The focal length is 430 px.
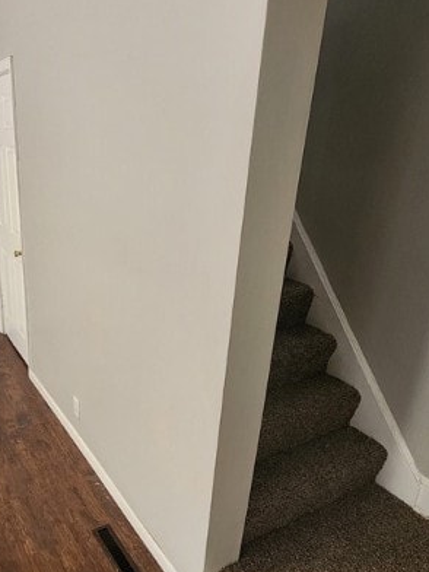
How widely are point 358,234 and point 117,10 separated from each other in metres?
1.35

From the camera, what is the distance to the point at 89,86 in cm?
174

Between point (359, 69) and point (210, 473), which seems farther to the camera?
point (359, 69)

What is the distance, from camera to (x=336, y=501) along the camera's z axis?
1.93m

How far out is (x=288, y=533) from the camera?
1713 mm

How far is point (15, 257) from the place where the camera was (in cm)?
305

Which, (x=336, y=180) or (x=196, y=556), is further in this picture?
(x=336, y=180)

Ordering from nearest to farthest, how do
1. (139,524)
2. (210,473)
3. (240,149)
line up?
(240,149) → (210,473) → (139,524)

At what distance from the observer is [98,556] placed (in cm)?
164

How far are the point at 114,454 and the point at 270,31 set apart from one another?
1703mm

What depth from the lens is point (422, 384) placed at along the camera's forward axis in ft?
6.41

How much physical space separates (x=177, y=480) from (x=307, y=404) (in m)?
0.78

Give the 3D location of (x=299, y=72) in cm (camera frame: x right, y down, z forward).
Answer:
(18, -48, 112)

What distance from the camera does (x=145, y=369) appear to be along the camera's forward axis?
161cm

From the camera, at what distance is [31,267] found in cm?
264

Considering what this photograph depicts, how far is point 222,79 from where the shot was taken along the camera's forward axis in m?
1.15

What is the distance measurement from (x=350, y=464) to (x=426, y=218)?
1.07 meters

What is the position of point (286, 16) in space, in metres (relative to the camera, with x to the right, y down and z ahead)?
(0.14, -0.57, 1.05)

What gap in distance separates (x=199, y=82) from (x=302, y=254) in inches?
52.0

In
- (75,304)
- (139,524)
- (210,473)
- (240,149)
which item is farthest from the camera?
(75,304)

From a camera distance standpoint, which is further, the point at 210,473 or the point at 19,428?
the point at 19,428

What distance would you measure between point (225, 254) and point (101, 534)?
55.0 inches

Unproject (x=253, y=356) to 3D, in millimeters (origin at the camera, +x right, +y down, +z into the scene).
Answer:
(100, 215, 1280)
